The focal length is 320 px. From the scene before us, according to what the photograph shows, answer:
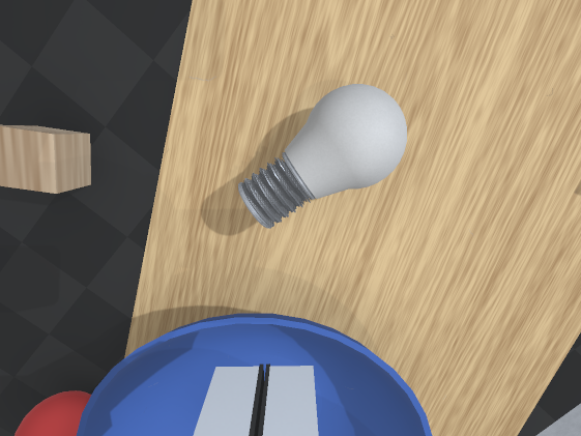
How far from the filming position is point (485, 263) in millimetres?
179

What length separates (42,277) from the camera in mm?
185

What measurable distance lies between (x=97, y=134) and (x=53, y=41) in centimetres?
4.3

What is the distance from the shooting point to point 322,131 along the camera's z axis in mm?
126

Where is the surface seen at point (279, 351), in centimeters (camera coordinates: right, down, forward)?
(-0.6, 7.9, 18.9)

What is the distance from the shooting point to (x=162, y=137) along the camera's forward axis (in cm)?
16.5

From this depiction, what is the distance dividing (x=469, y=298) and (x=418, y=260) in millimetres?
40

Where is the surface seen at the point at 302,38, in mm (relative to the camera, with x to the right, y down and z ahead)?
(6, -83, 151)

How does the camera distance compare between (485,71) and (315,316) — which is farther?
(315,316)

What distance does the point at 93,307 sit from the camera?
0.189m

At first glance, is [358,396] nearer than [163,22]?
No

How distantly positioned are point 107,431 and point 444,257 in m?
0.201

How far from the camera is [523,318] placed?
187mm

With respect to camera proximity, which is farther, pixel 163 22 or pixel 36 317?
pixel 36 317

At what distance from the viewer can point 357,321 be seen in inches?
7.43

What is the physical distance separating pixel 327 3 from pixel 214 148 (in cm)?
8.4

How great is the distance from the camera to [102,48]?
15.5 cm

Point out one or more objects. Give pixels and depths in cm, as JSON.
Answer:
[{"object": "ball", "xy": [50, 434], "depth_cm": 16.7}, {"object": "block", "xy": [40, 157], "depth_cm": 14.2}, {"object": "bulb", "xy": [330, 152], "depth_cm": 12.6}, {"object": "bowl", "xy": [179, 373], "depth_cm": 18.7}]
